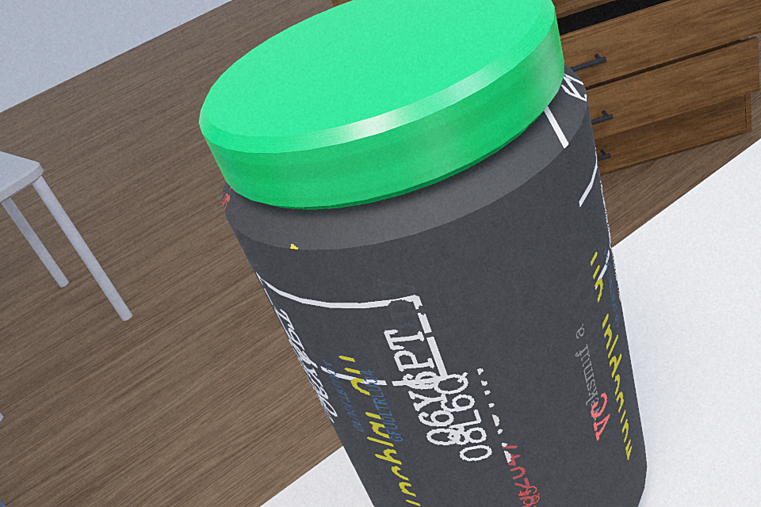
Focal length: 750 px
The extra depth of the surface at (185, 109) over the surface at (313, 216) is 299.4 cm.
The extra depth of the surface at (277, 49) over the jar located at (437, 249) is 3.5 cm.
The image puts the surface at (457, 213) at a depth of 12.5 cm.
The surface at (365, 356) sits 14.5 cm from the camera.
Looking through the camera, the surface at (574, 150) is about 13.6 cm away.
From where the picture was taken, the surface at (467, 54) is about 12.8 cm away.
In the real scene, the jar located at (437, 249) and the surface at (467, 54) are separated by 3.4 cm, point to point.
